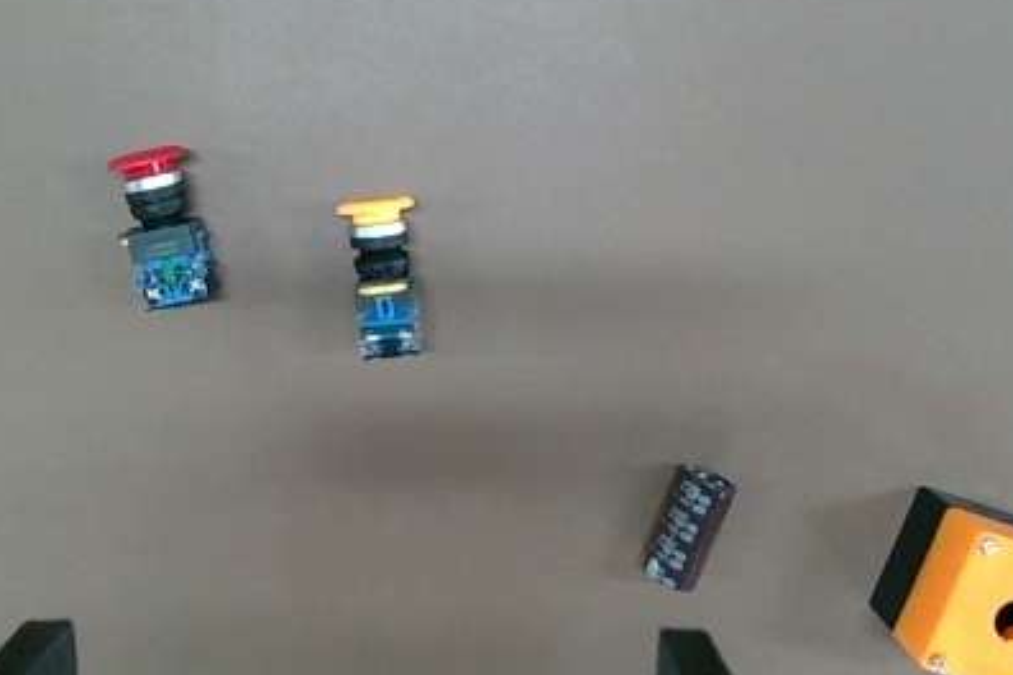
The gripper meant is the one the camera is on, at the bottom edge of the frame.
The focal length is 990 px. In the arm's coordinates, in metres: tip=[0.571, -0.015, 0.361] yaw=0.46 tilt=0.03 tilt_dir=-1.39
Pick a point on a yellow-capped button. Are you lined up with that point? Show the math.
Yellow-capped button: at (382, 277)
Going straight down, the gripper lands at: (418, 317)
Error right in the image ≈ -0.017 m
Error up in the image ≈ 0.020 m
Image right, in the arm's axes = (cos(yaw), sin(yaw)) = (cos(0.46), sin(0.46)) = (0.896, 0.444)
Image up, in the arm's axes = (-sin(yaw), cos(yaw)) = (-0.444, 0.896)
Move = error right × image right + error up × image up = -0.017 × (0.896, 0.444) + 0.020 × (-0.444, 0.896) = (-0.024, 0.010) m
Target = tip + move = (0.571, -0.015) + (-0.024, 0.010) = (0.547, -0.005) m
Length of the move = √((-0.024)² + 0.010²) = 0.026 m
Lined up (within 0.02 m)? 0.026 ≥ 0.02, so no
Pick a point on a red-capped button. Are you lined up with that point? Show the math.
Red-capped button: at (157, 226)
Going straight down, the gripper lands at: (418, 317)
Error right in the image ≈ -0.130 m
Error up in the image ≈ 0.046 m
Image right, in the arm's axes = (cos(yaw), sin(yaw)) = (cos(0.46), sin(0.46)) = (0.896, 0.444)
Image up, in the arm's axes = (-sin(yaw), cos(yaw)) = (-0.444, 0.896)
Move = error right × image right + error up × image up = -0.130 × (0.896, 0.444) + 0.046 × (-0.444, 0.896) = (-0.137, -0.017) m
Target = tip + move = (0.571, -0.015) + (-0.137, -0.017) = (0.434, -0.032) m
Length of the move = √((-0.137)² + (-0.017)²) = 0.138 m
Lined up (within 0.02 m)? 0.138 ≥ 0.02, so no
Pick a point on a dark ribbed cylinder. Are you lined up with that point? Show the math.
Dark ribbed cylinder: at (691, 525)
Going straight down, the gripper lands at: (418, 317)
Error right in the image ≈ 0.142 m
Error up in the image ≈ -0.113 m
Image right, in the arm's axes = (cos(yaw), sin(yaw)) = (cos(0.46), sin(0.46)) = (0.896, 0.444)
Image up, in the arm's axes = (-sin(yaw), cos(yaw)) = (-0.444, 0.896)
Move = error right × image right + error up × image up = 0.142 × (0.896, 0.444) + (-0.113) × (-0.444, 0.896) = (0.177, -0.038) m
Target = tip + move = (0.571, -0.015) + (0.177, -0.038) = (0.748, -0.053) m
Length of the move = √(0.177² + (-0.038)²) = 0.181 m
Lined up (within 0.02 m)? 0.181 ≥ 0.02, so no
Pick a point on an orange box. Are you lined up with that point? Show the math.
Orange box: at (988, 597)
Going straight down, the gripper lands at: (418, 317)
Error right in the image ≈ 0.282 m
Error up in the image ≈ -0.139 m
Image right, in the arm's axes = (cos(yaw), sin(yaw)) = (cos(0.46), sin(0.46)) = (0.896, 0.444)
Image up, in the arm's axes = (-sin(yaw), cos(yaw)) = (-0.444, 0.896)
Move = error right × image right + error up × image up = 0.282 × (0.896, 0.444) + (-0.139) × (-0.444, 0.896) = (0.314, 0.001) m
Target = tip + move = (0.571, -0.015) + (0.314, 0.001) = (0.885, -0.014) m
Length of the move = √(0.314² + 0.001²) = 0.314 m
Lined up (within 0.02 m)? 0.314 ≥ 0.02, so no
